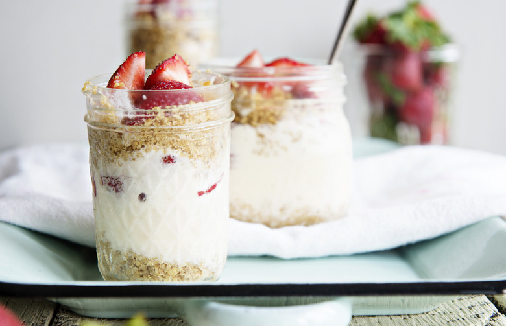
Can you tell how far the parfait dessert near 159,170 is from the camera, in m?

Approximately 0.377 meters

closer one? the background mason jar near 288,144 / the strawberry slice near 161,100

The strawberry slice

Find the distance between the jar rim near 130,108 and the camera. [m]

Approximately 0.375 meters

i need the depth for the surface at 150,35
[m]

Approximately 0.646 meters

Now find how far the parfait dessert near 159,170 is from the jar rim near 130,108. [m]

Approximately 0.031 meters

